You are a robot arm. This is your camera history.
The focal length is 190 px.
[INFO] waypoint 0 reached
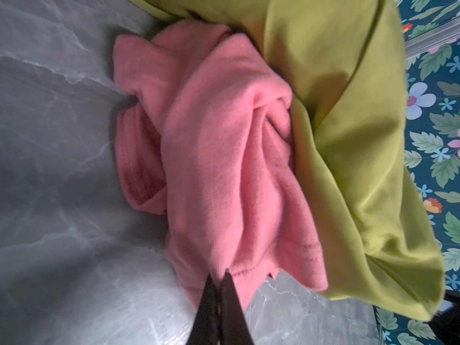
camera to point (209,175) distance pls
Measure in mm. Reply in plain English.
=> Depth: 82 mm.
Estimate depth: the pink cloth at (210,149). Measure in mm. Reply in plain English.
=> Approximately 82 mm.
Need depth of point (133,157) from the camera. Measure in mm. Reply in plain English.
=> I'd say 113 mm.
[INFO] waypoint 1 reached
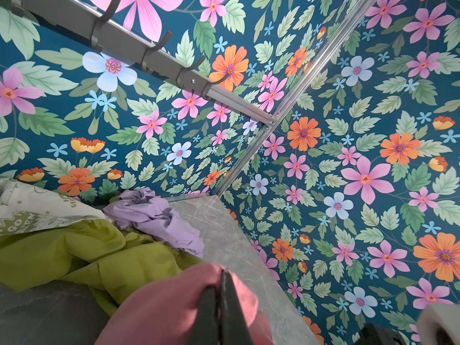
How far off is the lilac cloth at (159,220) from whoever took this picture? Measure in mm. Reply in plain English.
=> The camera is 446 mm from the lilac cloth at (159,220).
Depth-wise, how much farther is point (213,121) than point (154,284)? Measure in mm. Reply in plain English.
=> Point (213,121) sits 498 mm further back.
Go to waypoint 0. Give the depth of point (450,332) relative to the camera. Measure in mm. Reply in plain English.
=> I'd estimate 246 mm.
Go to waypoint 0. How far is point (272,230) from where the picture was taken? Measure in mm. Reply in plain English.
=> Around 97 mm.
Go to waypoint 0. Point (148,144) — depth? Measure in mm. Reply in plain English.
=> That's 114 mm.
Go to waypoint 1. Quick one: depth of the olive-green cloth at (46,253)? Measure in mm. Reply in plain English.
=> Depth: 294 mm.
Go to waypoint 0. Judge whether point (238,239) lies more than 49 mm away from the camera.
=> Yes.
